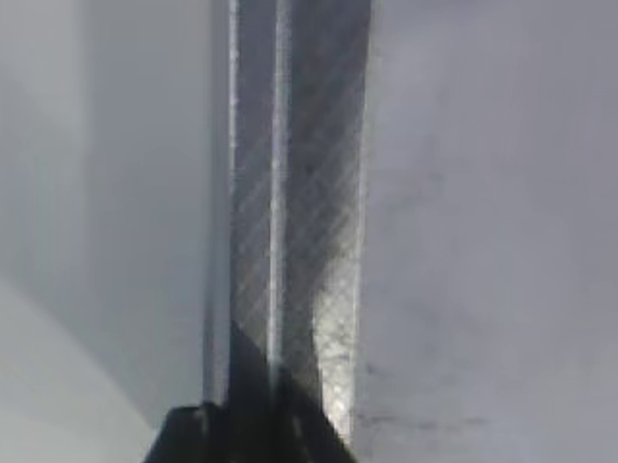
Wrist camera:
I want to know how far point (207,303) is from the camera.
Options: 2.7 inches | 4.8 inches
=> 4.8 inches
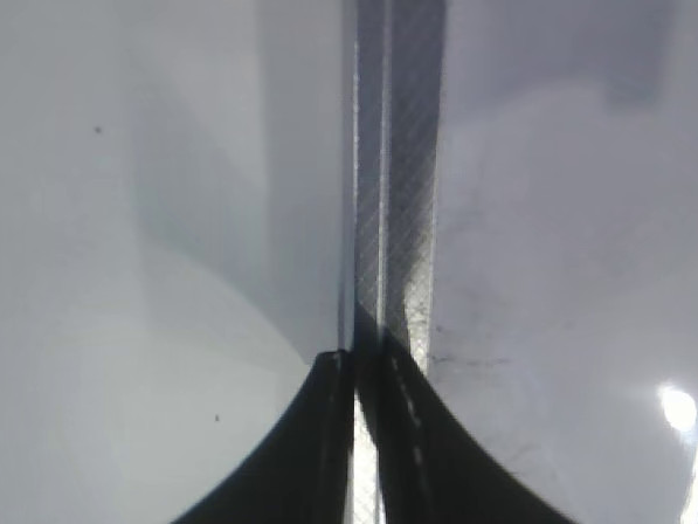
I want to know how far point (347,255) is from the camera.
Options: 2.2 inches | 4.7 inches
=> 4.7 inches
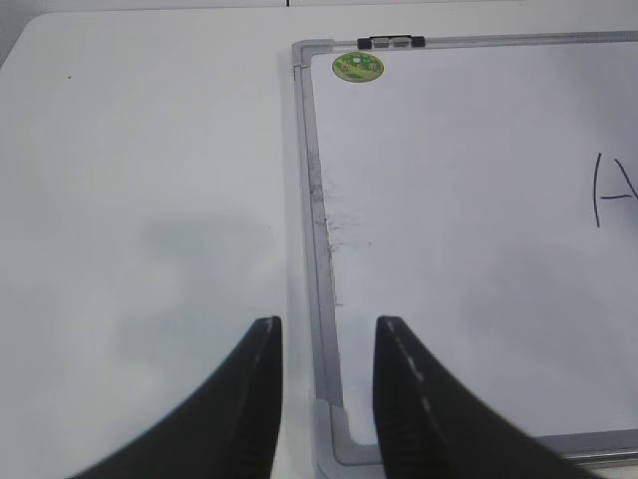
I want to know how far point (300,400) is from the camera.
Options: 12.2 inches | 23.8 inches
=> 12.2 inches
